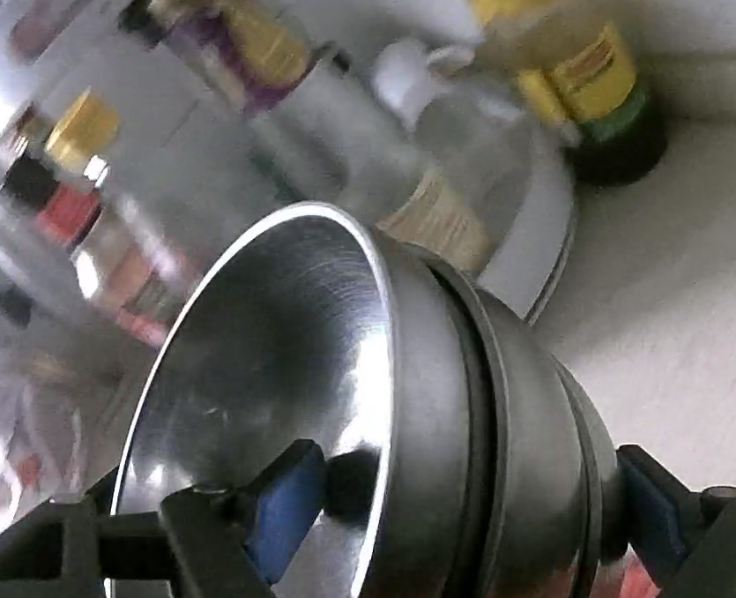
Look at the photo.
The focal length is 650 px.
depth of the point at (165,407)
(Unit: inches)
Roughly 6.9 inches from the viewpoint.
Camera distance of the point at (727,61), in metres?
Roughly 0.336 metres.
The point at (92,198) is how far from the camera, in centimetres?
The point at (92,198) sits about 34.4 centimetres away.
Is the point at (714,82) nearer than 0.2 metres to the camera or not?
nope
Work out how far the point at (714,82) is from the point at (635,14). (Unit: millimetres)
I get 66 millimetres.
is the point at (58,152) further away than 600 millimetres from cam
nope
